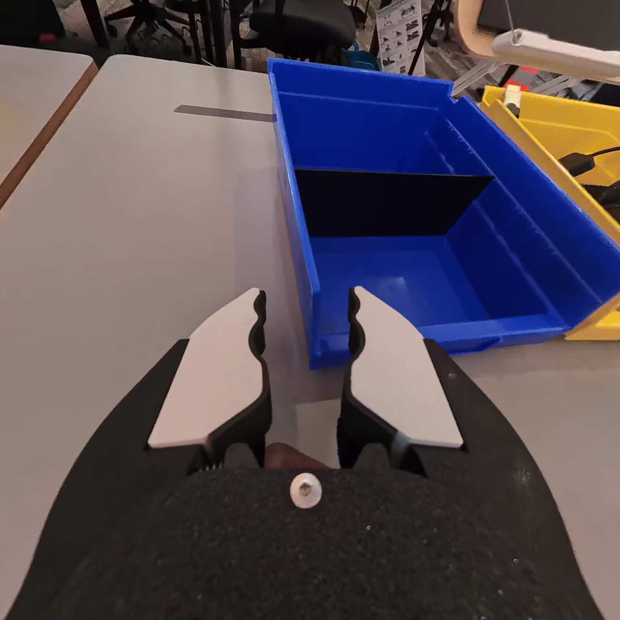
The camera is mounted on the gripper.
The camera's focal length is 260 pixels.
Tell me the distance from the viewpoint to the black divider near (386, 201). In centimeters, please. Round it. 25cm
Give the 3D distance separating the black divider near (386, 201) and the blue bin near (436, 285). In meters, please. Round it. 0.10m
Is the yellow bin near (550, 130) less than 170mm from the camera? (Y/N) N
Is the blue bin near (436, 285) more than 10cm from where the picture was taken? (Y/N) Y
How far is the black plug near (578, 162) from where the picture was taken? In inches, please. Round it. 13in
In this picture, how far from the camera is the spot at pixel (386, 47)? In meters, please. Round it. 1.84m
